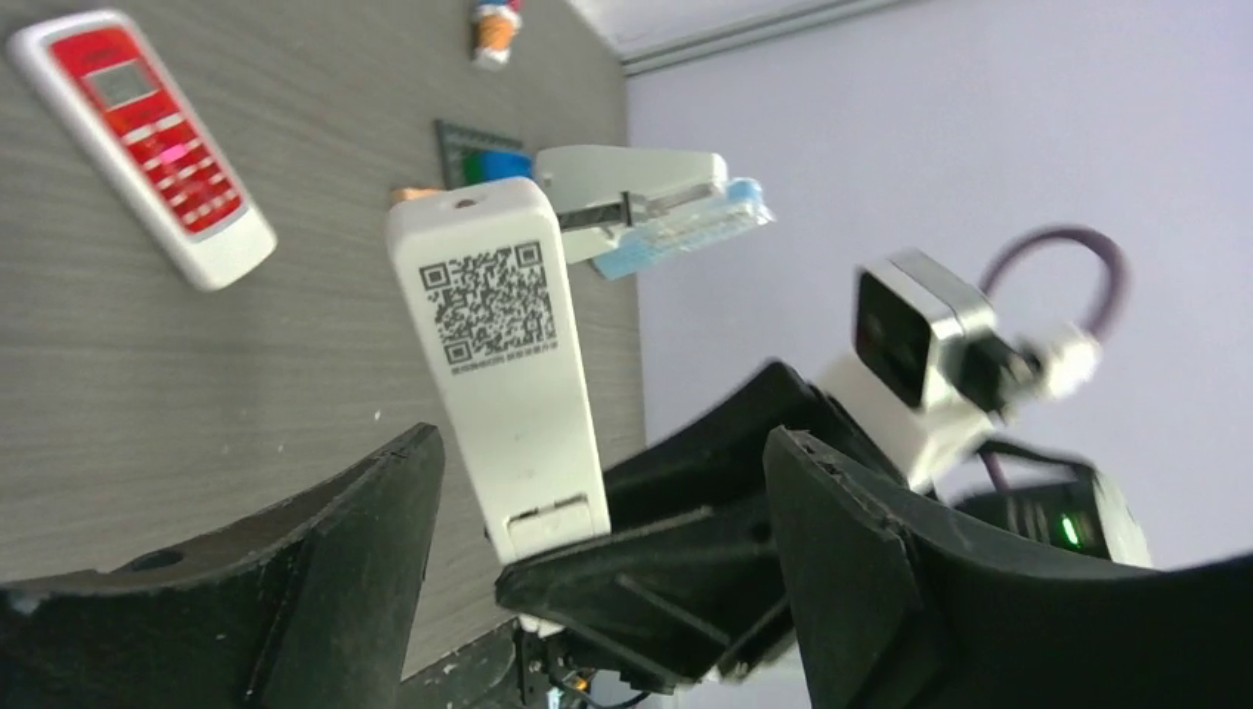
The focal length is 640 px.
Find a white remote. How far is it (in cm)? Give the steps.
Position in the image: (495, 338)
Endpoints: (438, 388), (579, 344)
Span in pixels = sqrt((579 - 438)^2 + (388 - 344)^2) = 148 px
Physical span ≈ 3.4 cm
Distance from the camera = focal length * physical span / span in pixels = 640 * 3.4 / 148 = 14.7 cm
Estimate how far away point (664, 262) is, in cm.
96.5
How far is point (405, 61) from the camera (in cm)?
51.4
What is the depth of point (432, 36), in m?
0.549
